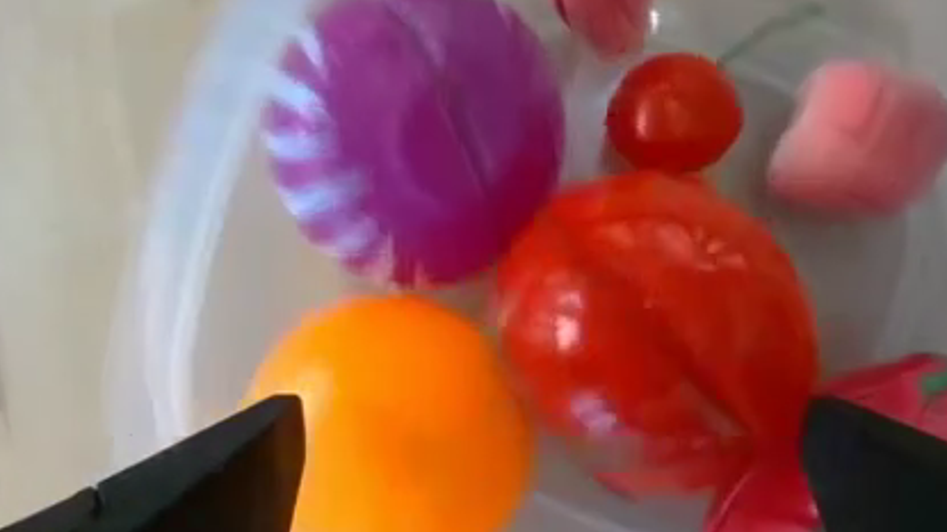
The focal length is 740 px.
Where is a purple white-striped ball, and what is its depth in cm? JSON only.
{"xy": [418, 117], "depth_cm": 11.7}
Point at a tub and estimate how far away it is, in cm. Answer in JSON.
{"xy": [201, 231], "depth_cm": 16.7}
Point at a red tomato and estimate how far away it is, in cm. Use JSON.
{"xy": [656, 334], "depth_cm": 11.1}
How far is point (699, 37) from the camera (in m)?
0.155
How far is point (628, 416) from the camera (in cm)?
11.4
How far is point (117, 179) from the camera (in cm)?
16.9
